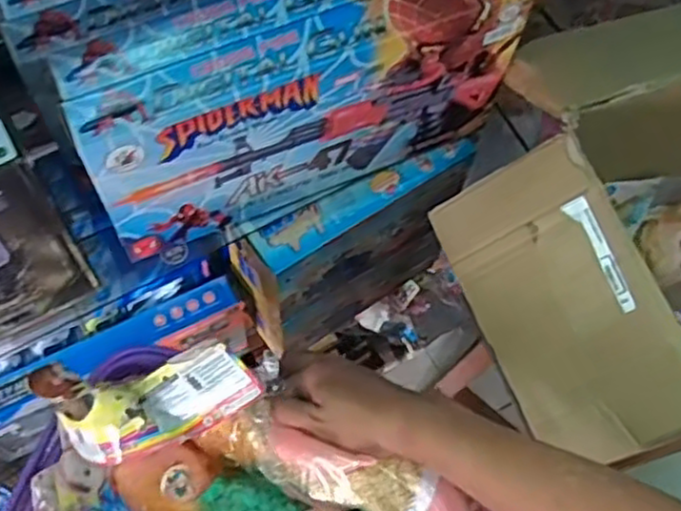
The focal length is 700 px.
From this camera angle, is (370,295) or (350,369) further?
(370,295)

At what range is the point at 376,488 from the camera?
1.702ft

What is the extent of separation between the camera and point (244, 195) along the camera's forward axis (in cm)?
68.5

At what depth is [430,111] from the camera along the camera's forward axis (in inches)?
27.99

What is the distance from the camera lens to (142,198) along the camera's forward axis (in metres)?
0.611

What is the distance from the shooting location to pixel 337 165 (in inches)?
28.32

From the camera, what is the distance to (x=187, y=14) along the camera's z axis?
586 mm

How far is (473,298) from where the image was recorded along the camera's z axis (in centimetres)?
60.2

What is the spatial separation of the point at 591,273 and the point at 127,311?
52.6 cm

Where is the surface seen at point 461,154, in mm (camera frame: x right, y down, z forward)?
(134, -111, 798)

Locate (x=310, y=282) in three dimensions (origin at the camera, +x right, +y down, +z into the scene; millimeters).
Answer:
(-35, 31, 798)

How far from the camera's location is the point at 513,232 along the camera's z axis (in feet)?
1.956

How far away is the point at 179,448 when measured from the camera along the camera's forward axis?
0.567 metres

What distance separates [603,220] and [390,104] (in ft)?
0.732

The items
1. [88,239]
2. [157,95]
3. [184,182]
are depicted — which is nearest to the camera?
[157,95]

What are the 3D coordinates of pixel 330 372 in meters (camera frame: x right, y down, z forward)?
(-0.009, 0.095, 0.562)

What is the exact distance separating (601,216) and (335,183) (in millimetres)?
276

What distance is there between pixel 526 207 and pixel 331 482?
0.275 meters

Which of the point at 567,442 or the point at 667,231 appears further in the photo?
the point at 667,231

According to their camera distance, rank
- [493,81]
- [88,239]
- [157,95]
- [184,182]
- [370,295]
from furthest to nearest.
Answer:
[370,295]
[88,239]
[493,81]
[184,182]
[157,95]

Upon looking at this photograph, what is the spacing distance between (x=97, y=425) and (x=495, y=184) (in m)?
0.383

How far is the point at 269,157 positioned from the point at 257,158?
0.013 m

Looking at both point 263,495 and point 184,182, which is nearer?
point 263,495
